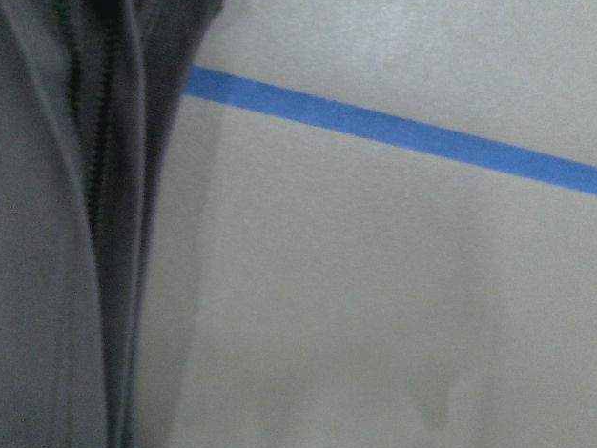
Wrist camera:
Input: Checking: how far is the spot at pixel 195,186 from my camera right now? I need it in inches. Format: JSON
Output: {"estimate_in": 6.0}
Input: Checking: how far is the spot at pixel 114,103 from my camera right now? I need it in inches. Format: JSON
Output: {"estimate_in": 6.0}
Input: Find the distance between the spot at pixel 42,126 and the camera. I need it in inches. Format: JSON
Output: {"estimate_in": 5.9}
